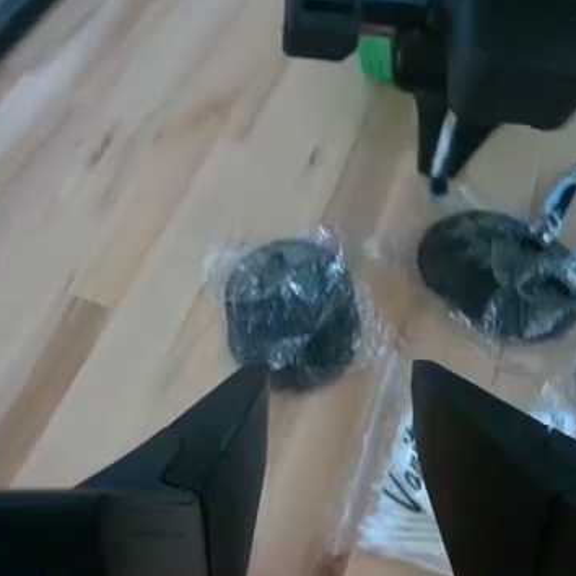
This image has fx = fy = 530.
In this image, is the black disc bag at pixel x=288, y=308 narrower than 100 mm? Yes
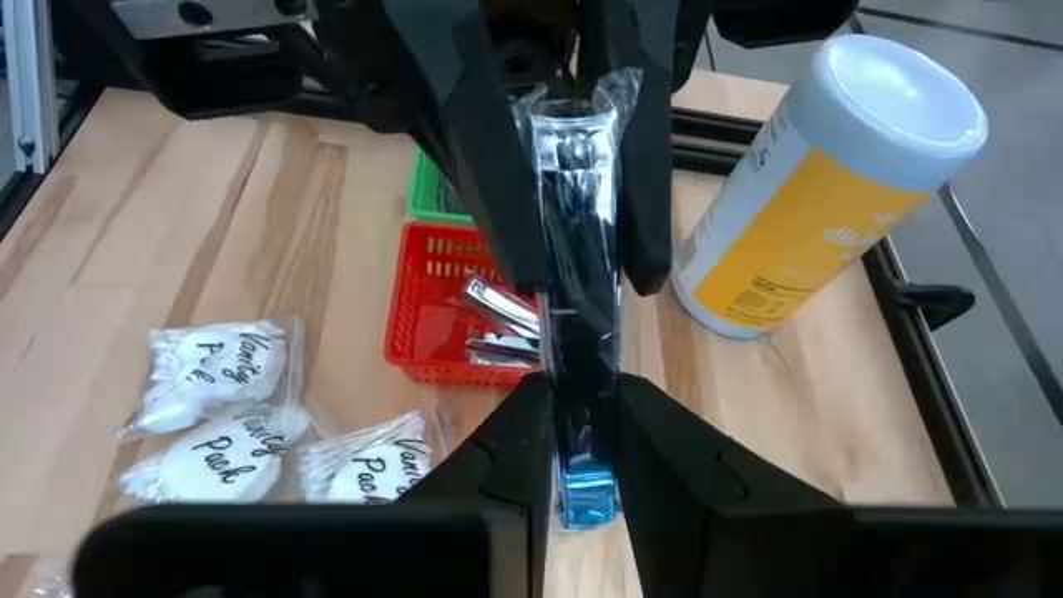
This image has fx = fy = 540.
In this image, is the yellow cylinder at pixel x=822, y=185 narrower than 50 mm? No
